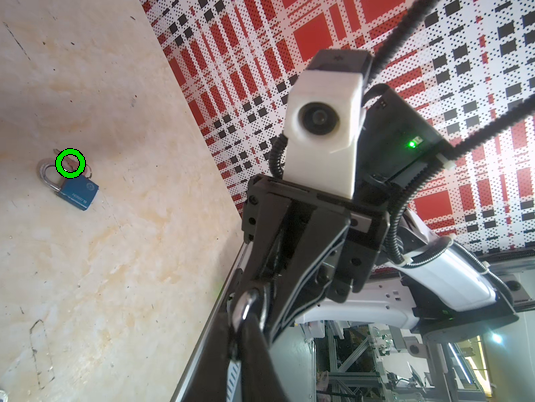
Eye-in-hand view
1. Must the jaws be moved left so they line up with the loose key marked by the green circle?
Yes
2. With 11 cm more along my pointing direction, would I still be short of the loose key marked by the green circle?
Yes
